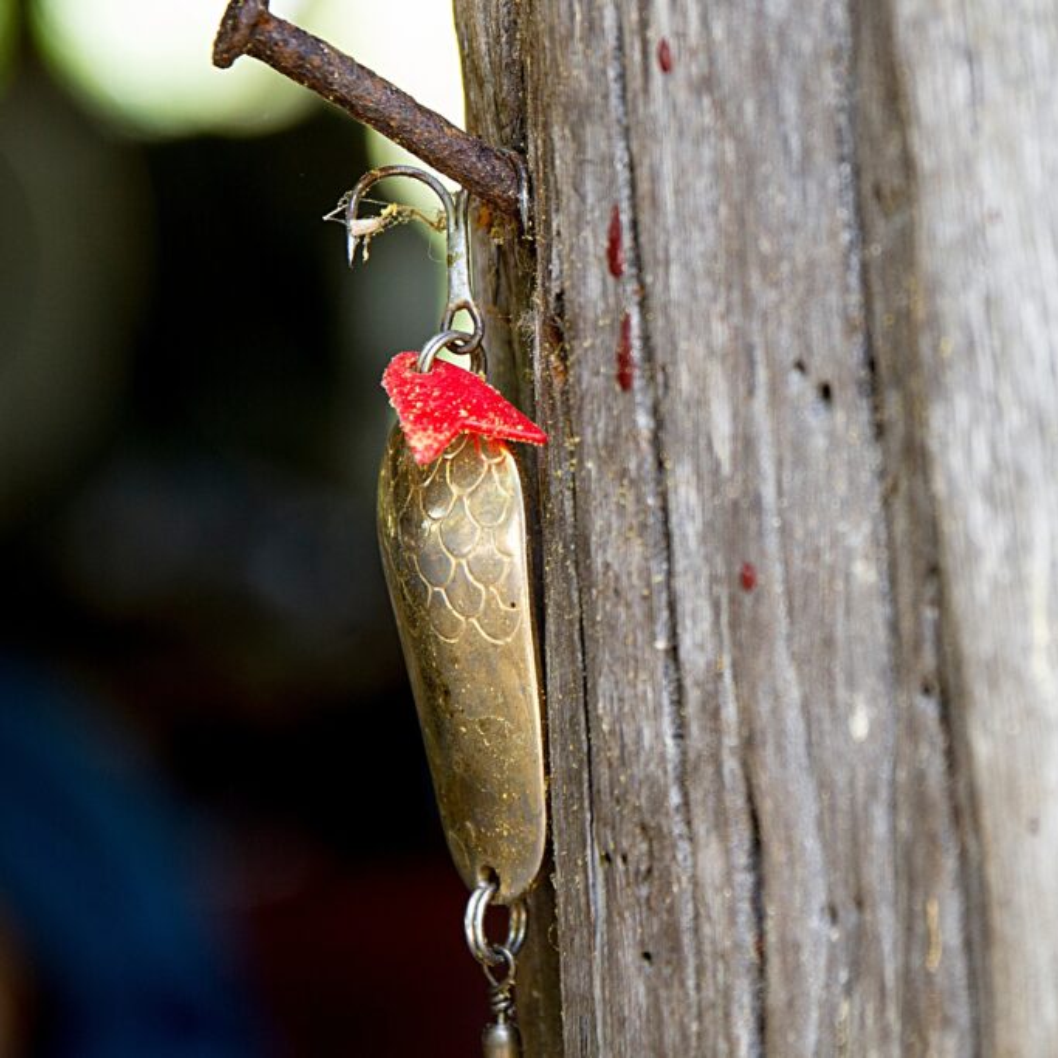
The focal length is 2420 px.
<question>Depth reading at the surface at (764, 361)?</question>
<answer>approx. 7.8 inches</answer>
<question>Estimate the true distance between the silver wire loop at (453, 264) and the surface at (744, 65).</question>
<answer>approx. 2.0 inches</answer>
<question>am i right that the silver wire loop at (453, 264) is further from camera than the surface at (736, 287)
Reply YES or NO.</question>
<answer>YES</answer>
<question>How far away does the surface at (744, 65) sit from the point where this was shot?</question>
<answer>approx. 7.7 inches</answer>
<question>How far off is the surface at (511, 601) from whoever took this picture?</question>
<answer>approx. 8.9 inches</answer>
